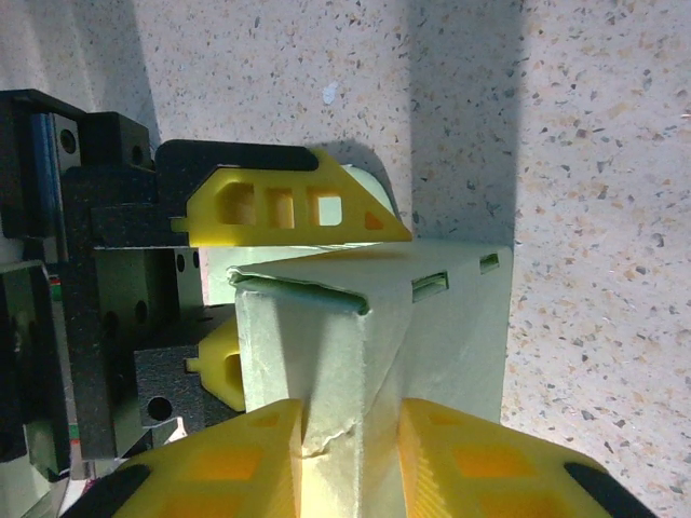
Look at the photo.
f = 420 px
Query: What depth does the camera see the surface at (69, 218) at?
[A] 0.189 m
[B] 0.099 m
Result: [B] 0.099 m
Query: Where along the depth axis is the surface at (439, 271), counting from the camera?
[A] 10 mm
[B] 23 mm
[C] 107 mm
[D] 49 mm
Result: [C] 107 mm
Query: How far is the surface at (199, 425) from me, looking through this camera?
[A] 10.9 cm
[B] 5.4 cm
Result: [A] 10.9 cm
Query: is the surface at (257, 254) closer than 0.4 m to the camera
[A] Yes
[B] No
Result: [A] Yes
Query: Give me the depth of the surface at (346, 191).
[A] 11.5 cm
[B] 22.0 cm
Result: [A] 11.5 cm
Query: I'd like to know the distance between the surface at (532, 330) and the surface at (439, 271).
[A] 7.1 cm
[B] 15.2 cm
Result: [A] 7.1 cm
